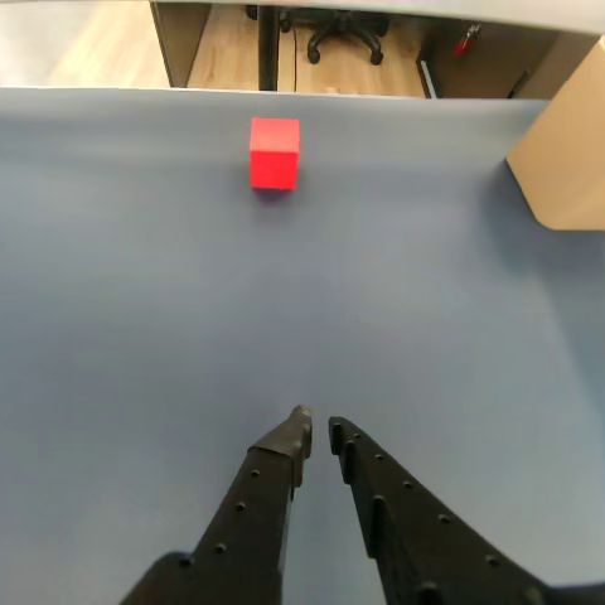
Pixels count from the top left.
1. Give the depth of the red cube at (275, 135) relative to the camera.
21.9 cm
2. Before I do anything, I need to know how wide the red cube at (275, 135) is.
3.3 cm
